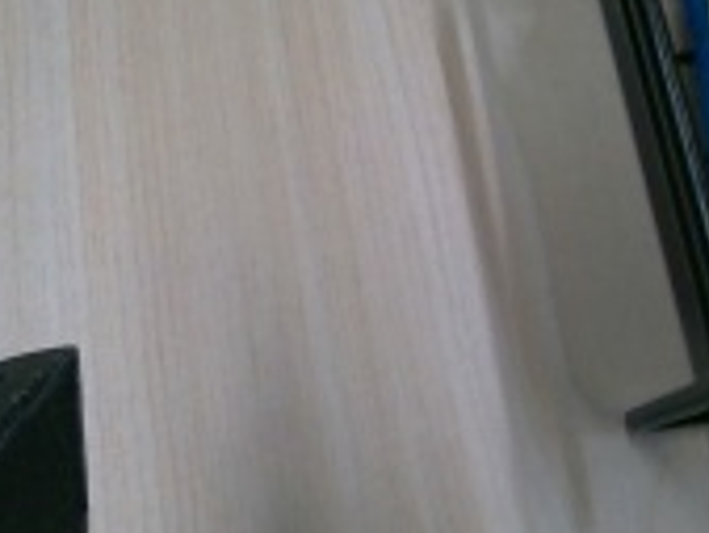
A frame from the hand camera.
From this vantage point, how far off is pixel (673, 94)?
13.7 centimetres
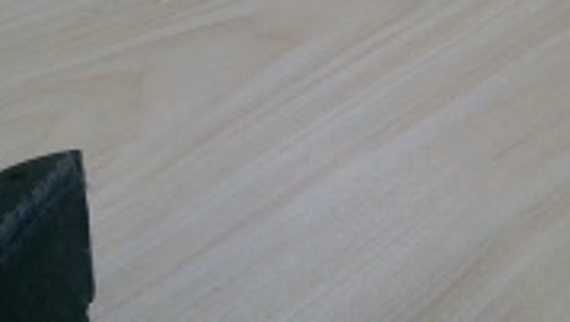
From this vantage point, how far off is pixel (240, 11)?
23.8 centimetres
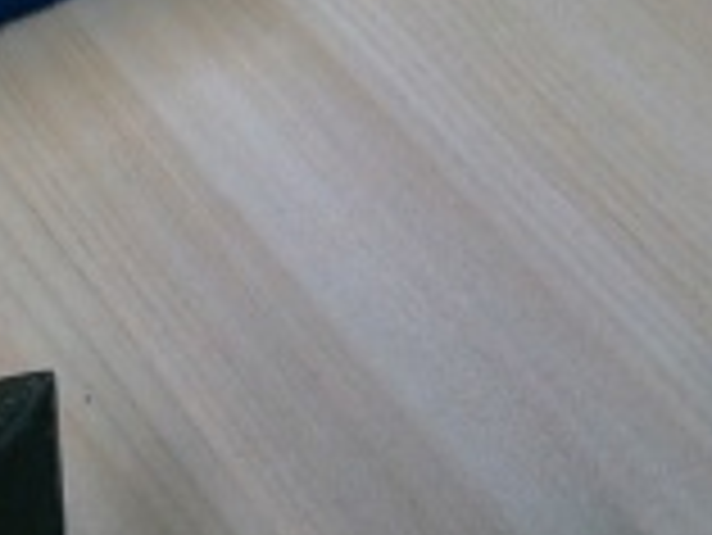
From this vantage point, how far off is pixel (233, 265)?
13.6 centimetres
